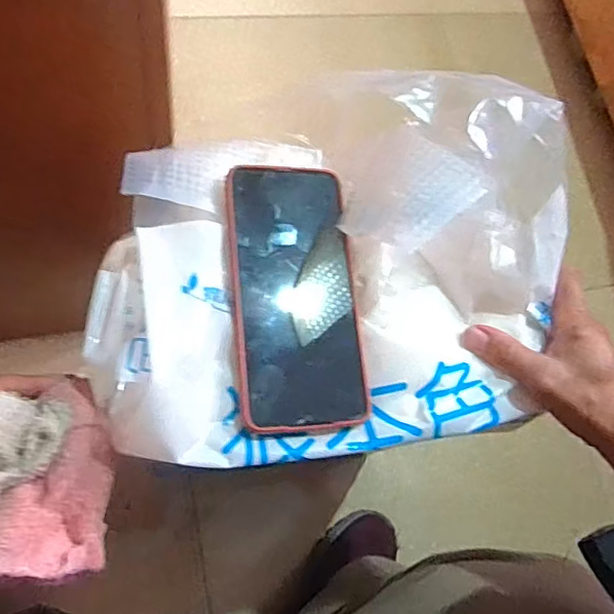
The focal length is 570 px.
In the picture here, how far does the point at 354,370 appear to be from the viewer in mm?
347

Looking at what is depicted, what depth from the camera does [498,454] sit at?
864mm

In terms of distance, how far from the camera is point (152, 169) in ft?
1.152

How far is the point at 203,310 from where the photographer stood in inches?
12.72

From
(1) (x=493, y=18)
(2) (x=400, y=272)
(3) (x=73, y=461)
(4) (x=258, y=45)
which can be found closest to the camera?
(3) (x=73, y=461)

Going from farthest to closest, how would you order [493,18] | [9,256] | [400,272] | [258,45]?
[493,18] > [258,45] > [9,256] > [400,272]

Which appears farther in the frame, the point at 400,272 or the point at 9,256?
the point at 9,256

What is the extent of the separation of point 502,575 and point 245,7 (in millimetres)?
983

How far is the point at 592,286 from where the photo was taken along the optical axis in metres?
0.974

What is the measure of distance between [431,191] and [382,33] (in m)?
0.911

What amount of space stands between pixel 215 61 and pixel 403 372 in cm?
82.6

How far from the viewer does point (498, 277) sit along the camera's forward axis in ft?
1.238

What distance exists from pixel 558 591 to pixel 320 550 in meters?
0.400

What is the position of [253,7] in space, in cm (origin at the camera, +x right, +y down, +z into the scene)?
(-9.7, -53.6, 102.9)

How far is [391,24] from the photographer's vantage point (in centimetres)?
108.5

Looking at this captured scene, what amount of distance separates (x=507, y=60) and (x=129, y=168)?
963mm

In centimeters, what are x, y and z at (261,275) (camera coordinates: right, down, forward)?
(-2.8, -1.9, 35.2)

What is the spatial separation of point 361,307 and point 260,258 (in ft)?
0.233

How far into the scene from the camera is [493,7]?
1126 millimetres

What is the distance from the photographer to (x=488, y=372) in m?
0.373

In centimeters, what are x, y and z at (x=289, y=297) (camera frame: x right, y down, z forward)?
(-1.1, -0.6, 35.3)

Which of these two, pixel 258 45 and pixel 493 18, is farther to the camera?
pixel 493 18

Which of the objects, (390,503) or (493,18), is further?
(493,18)
